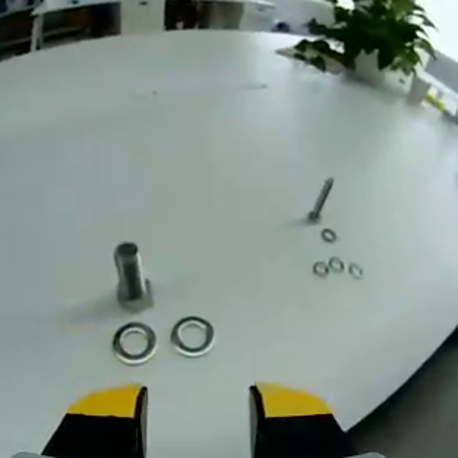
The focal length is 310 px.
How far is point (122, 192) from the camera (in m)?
0.34
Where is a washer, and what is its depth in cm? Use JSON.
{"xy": [192, 321], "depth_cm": 25.1}
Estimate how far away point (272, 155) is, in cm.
41.0
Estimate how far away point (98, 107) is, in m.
0.47
